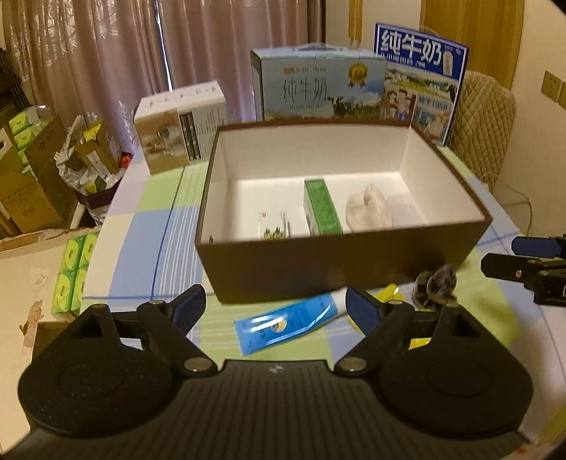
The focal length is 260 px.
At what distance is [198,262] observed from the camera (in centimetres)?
36.4

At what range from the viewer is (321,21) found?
3.486 feet

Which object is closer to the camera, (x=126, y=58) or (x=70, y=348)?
(x=70, y=348)

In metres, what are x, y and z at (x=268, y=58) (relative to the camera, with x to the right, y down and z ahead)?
(-0.015, -0.305, 0.415)

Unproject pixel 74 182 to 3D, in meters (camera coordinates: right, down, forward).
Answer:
(-0.799, -0.167, 0.811)

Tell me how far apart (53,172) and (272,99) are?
968 mm

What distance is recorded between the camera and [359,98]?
0.513 m

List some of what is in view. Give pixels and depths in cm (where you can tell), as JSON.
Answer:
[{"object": "clear case", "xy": [403, 209]}, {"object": "small card", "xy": [273, 225], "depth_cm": 37.1}, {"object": "box", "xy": [340, 262], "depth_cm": 26.6}, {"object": "green carton", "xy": [320, 207], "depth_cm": 34.8}, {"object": "blue tube", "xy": [288, 324], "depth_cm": 29.0}, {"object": "pale pouch", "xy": [368, 209], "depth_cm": 34.5}]

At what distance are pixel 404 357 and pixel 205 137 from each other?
1.688 feet

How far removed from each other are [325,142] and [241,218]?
19.2 centimetres

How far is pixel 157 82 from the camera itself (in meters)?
1.176

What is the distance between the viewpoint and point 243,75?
128.7 centimetres

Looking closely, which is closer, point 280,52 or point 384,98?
point 280,52

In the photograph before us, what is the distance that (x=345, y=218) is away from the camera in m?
0.412

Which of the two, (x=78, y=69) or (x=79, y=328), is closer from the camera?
(x=79, y=328)

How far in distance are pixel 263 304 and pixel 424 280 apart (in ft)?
0.689

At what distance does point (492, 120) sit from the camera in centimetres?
63.3

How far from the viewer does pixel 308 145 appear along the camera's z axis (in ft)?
1.436
